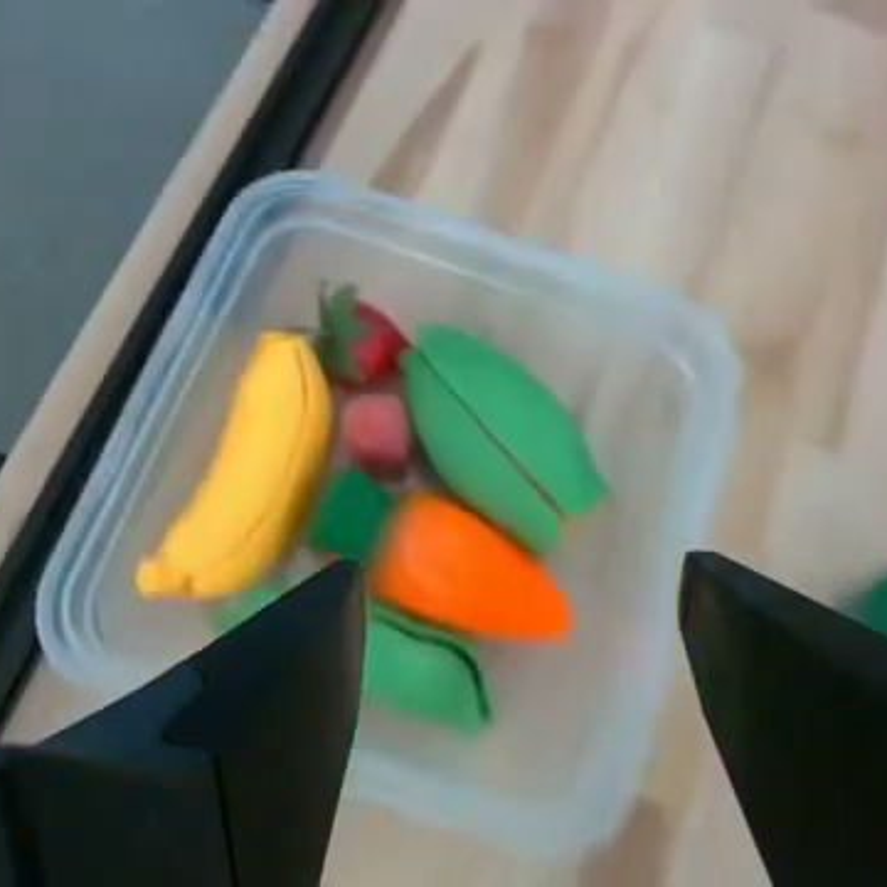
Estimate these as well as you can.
Operator: Determine whether the gripper is lined up with the tupperware to a tolerance of 20 mm.
(1) Yes
(2) No
Robot: (2) No
Operator: teleop check: sideways distance from claw to the yellow banana?
(1) left: 75 mm
(2) right: 75 mm
Robot: (1) left: 75 mm
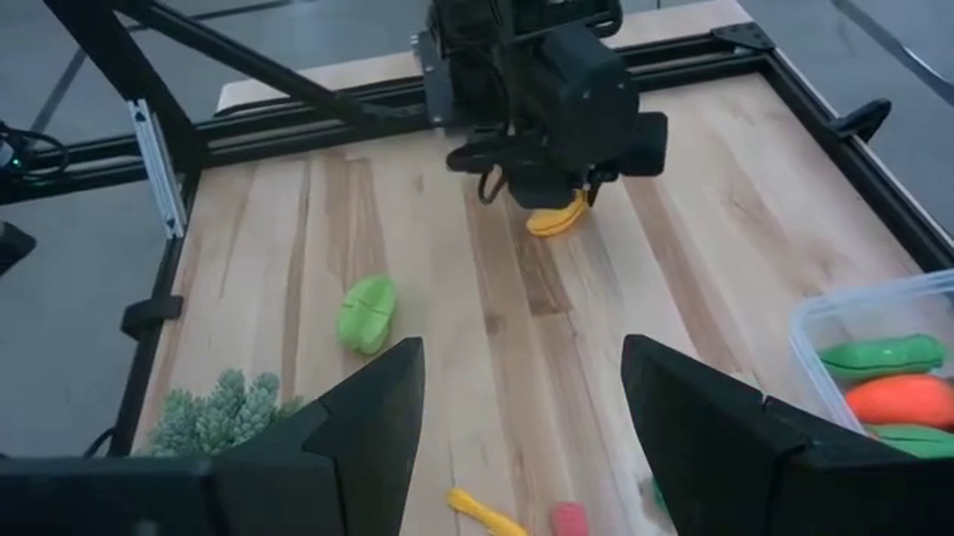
Operator: teleop check: sideways distance from claw to the banana?
(1) right: 70 mm
(2) left: 70 mm
Robot: (1) right: 70 mm
